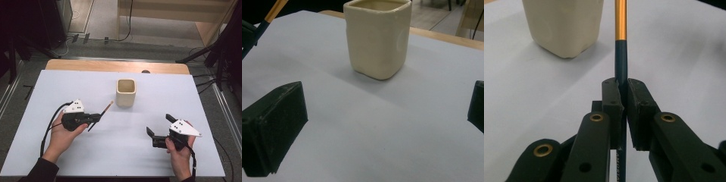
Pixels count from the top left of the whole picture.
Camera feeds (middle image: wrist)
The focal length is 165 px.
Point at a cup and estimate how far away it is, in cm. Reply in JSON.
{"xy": [378, 37], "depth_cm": 21.9}
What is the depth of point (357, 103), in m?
0.236
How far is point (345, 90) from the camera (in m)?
0.257
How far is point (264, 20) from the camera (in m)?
0.194
